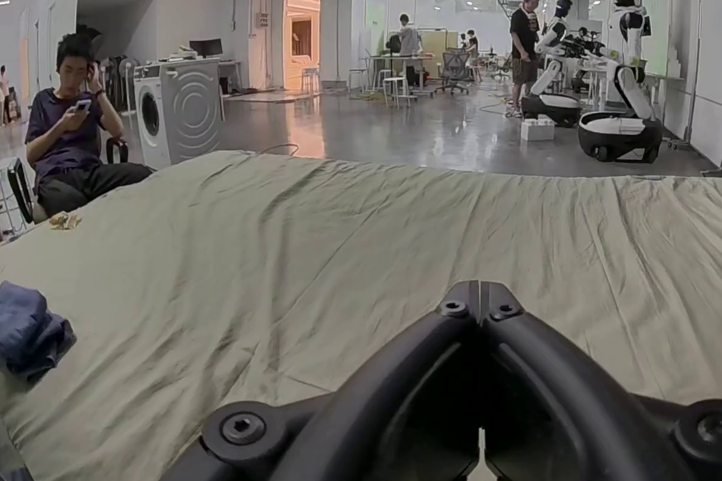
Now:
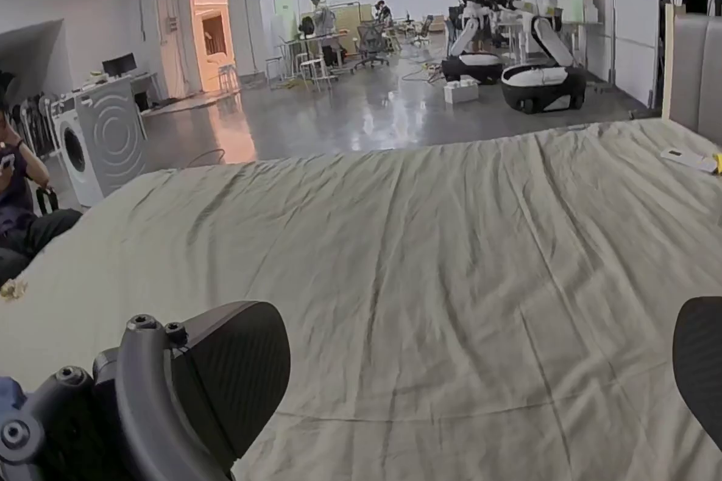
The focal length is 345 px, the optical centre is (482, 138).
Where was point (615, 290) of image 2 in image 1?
[676, 330]
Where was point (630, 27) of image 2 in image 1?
[710, 87]
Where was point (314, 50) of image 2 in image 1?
[397, 68]
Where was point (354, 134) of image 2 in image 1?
[423, 155]
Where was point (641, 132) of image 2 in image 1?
[714, 189]
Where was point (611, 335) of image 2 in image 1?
[668, 371]
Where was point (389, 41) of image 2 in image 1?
[471, 71]
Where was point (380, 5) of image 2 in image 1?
[468, 34]
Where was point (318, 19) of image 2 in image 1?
[405, 40]
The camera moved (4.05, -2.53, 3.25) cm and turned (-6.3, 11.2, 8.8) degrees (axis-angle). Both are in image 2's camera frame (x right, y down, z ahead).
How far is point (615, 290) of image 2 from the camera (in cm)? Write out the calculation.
Match in image 1: (676, 330)
Lens distortion: too large to triangulate
Depth by eye ≈ 42.6 cm
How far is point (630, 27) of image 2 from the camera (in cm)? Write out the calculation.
Match in image 1: (710, 87)
Lens distortion: too large to triangulate
Depth by eye ≈ 284.4 cm
